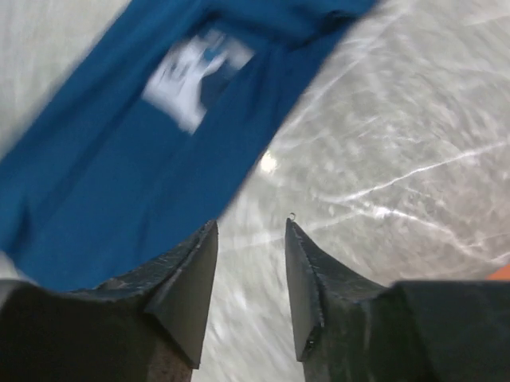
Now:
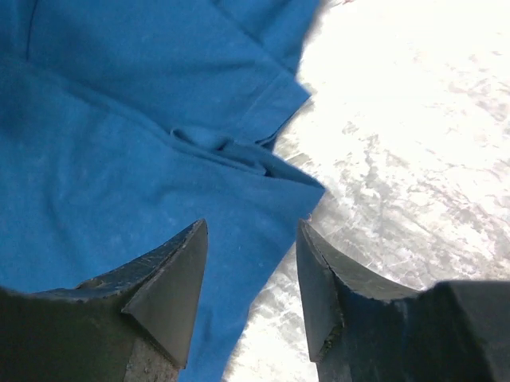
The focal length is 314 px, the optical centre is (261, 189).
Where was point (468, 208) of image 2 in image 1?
[444, 94]
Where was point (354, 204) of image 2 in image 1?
[375, 77]
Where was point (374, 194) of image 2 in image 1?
[388, 74]
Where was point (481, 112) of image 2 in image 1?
[458, 41]
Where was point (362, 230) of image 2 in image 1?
[377, 94]
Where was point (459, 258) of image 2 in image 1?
[435, 123]
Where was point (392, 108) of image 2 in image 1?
[407, 29]
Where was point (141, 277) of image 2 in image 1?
on the gripper
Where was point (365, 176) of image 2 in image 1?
[385, 62]
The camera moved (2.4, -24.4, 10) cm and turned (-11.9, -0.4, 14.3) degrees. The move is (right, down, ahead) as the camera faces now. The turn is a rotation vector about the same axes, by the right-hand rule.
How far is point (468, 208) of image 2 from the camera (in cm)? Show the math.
Same point in image 1: (444, 94)
Lens distortion: small
Without the rotation = (444, 94) rotated by (11.9, 0.4, -14.3) degrees = (426, -33)
Parallax in y = -33 − 208 = -241 px
Pixels from centre = -33 − 189 = -222 px
Depth = (focal length × move down − pixels from centre × move ahead) / parallax = (314 × (-24.4) − (-222) × 10) / (-241) = (-7661.6 − (-2220)) / (-241) = -5441.6 / (-241) = 22.6 cm
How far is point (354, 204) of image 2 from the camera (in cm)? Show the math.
Same point in image 1: (375, 77)
Lens distortion: small
Without the rotation = (375, 77) rotated by (11.9, 0.4, -14.3) degrees = (347, -33)
Parallax in y = -33 − 204 = -237 px
Pixels from centre = -33 − 189 = -222 px
Depth = (focal length × move down − pixels from centre × move ahead) / parallax = (314 × (-24.4) − (-222) × 10) / (-237) = (-7661.6 − (-2220)) / (-237) = -5441.6 / (-237) = 23.0 cm
